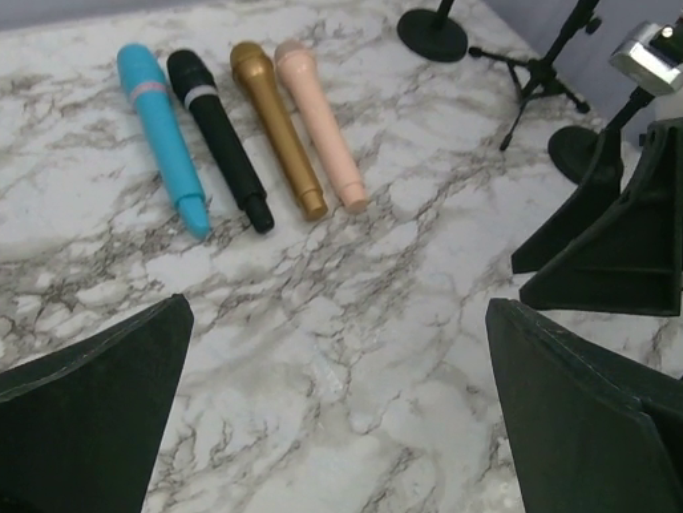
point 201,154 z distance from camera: 55.1 centimeters
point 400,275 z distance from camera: 53.1 centimeters
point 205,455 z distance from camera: 40.4 centimeters
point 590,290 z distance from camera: 28.4 centimeters
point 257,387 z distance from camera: 44.0 centimeters
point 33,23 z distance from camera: 59.0 centimeters
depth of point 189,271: 47.9 centimeters
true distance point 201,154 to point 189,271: 14.1 centimeters
